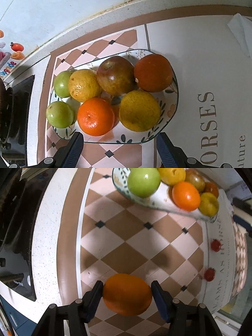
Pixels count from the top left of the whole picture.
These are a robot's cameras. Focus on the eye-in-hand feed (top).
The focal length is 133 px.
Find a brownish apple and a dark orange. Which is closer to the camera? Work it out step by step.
Brownish apple: at (115, 78), depth: about 18.2 cm
Dark orange: at (152, 76), depth: about 15.6 cm
Compare the depths: 15.6 < 18.2
Closer to the camera: dark orange
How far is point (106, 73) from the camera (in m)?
0.19
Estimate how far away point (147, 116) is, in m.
0.16
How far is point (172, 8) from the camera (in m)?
0.23
